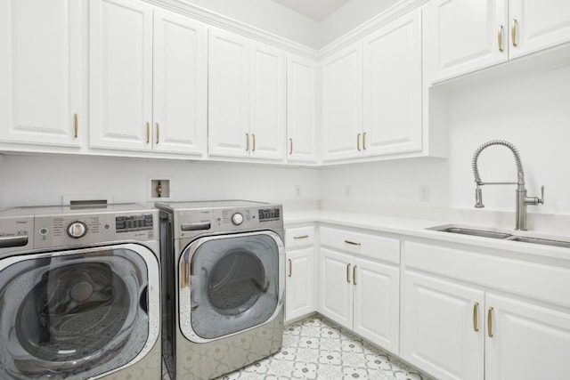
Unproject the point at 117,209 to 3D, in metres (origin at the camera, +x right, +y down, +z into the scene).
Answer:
(-0.87, 0.10, 1.49)

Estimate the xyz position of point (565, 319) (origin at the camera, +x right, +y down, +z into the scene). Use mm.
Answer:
(1110, 512, 1146)

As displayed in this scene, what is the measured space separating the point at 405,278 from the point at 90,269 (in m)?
1.66

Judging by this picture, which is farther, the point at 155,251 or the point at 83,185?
the point at 83,185

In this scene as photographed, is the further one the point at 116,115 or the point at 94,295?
the point at 116,115

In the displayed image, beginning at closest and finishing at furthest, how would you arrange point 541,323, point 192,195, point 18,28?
point 541,323, point 18,28, point 192,195

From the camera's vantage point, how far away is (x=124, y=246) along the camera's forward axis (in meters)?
1.40

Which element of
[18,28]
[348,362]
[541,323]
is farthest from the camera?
[348,362]

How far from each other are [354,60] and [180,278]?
2.04m

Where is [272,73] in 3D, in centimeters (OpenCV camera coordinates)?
(-11, -96, 237)

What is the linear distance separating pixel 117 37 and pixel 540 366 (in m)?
2.68

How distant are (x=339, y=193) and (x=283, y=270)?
1202 millimetres

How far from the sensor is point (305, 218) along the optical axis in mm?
2252

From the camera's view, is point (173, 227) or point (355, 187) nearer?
point (173, 227)

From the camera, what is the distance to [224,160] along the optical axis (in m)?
2.16

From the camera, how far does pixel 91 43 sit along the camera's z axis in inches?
64.6

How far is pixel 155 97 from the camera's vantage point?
185 cm

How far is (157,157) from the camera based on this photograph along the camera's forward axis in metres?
1.88

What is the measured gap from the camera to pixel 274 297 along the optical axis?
190 centimetres

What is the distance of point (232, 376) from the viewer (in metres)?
1.72

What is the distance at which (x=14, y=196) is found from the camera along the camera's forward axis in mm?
1706

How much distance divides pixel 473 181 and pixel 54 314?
95.8 inches

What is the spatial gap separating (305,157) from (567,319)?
190 centimetres
